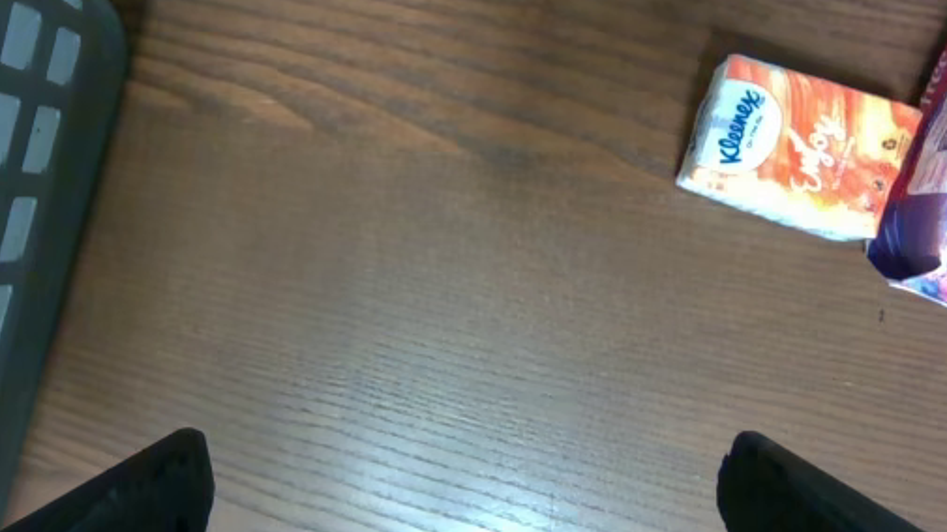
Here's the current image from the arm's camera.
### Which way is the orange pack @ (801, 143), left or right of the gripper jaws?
Pretty sure it's right.

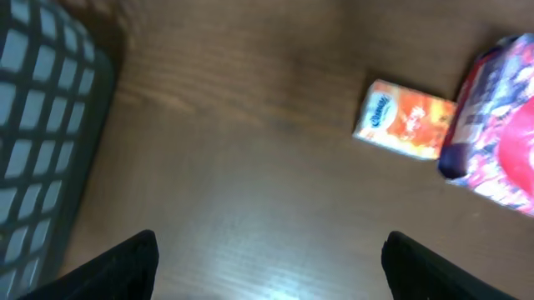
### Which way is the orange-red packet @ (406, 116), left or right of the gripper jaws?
Pretty sure it's right.

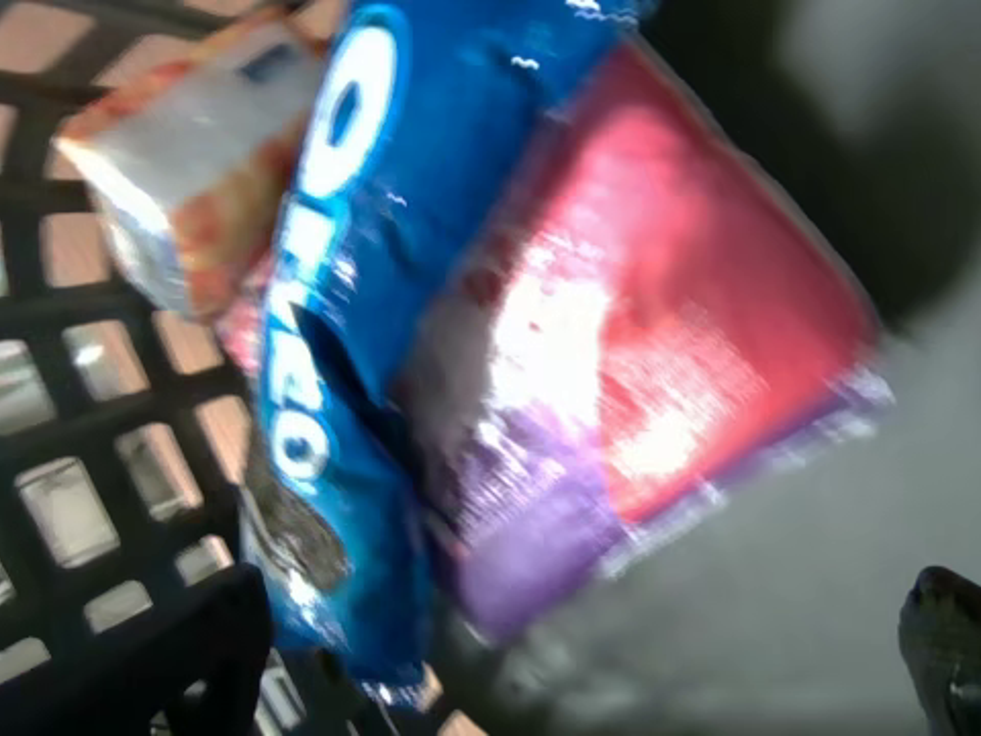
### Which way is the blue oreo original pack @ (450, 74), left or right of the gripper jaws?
Pretty sure it's left.

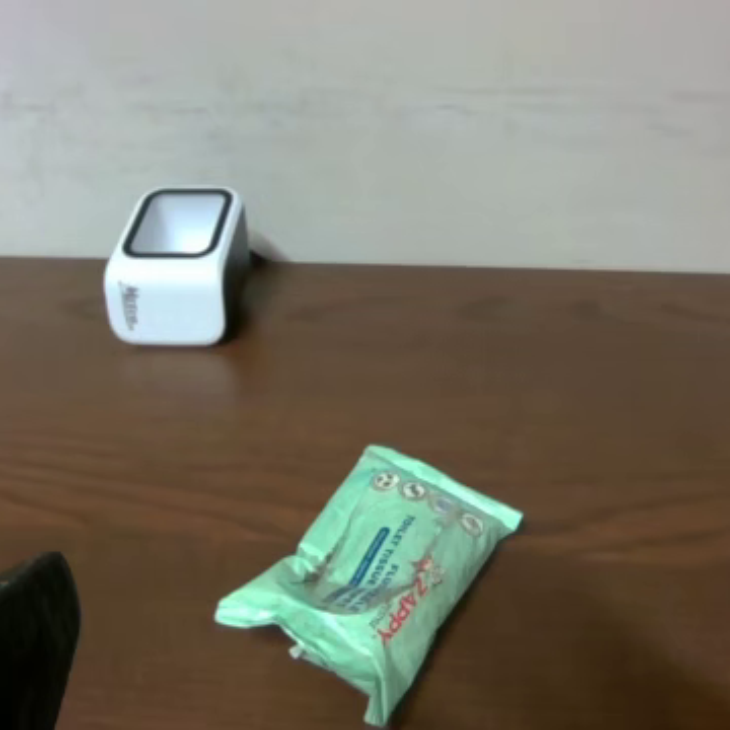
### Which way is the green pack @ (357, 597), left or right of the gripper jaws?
Pretty sure it's left.

